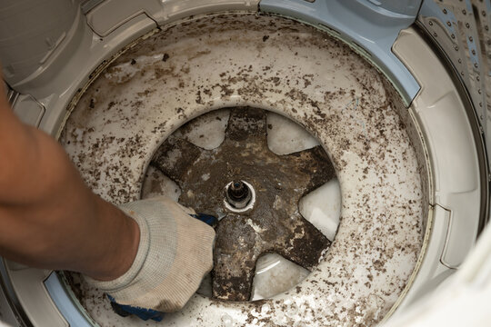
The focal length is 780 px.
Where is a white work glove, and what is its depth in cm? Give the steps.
Location: (163, 257)
Edge pixels: (141, 307), (185, 208)
Size in the image = sqrt((185 - 141)^2 + (307 - 208)^2) = 108 px
Physical size ≈ 11.5 cm
Distance from the camera = focal length * physical size / size in the image = 780 * 11.5 / 108 = 83.1 cm
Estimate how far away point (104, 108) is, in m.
0.95
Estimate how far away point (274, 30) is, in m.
0.94
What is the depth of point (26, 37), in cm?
82.5
